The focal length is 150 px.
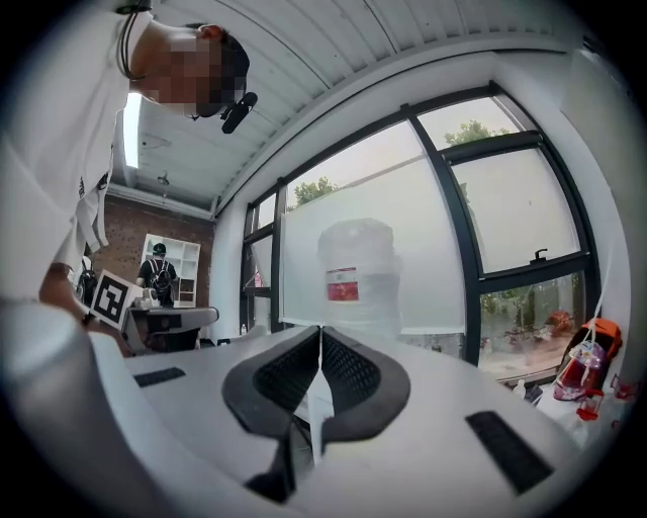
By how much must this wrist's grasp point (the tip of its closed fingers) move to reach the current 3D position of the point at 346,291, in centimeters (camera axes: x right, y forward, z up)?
(7.3, 33.4, -5.7)

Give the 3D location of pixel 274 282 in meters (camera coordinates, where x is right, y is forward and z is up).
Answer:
(-0.547, 1.619, -0.309)

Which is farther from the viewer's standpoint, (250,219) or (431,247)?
(250,219)

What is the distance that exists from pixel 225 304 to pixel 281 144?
7.289 ft

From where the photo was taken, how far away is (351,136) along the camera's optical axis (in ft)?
4.25

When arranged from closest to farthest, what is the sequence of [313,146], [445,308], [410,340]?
[445,308] < [410,340] < [313,146]

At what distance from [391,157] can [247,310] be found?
2.60 meters

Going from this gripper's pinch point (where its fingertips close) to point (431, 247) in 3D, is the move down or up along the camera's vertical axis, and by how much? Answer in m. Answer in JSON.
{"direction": "up", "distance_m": 0.098}

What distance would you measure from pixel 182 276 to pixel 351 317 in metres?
3.08

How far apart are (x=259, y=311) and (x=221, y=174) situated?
2.21 meters

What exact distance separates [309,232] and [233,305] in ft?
5.34

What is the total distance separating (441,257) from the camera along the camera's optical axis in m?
0.78

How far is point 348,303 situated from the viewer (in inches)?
16.97

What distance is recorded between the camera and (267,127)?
4.571 feet

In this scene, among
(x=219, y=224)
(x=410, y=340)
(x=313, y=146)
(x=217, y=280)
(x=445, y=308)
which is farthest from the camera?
(x=219, y=224)

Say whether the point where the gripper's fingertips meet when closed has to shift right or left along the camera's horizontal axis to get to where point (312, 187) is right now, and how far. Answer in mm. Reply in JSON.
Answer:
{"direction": "left", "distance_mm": 117}

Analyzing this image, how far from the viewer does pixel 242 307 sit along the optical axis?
208.9 centimetres

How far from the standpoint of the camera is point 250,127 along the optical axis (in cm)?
134.5

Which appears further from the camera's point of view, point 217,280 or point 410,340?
point 217,280

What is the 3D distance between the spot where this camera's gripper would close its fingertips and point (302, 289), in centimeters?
139.2

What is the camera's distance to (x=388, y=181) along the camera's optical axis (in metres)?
1.05

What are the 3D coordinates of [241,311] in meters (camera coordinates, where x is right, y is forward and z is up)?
(-1.261, 2.073, -0.857)

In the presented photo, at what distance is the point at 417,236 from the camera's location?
2.899ft

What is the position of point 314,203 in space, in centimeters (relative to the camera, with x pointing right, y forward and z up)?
(-9.5, 152.0, 52.5)

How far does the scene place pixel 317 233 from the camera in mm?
1432

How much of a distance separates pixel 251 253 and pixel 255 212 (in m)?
0.71

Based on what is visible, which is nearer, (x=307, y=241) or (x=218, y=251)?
(x=307, y=241)
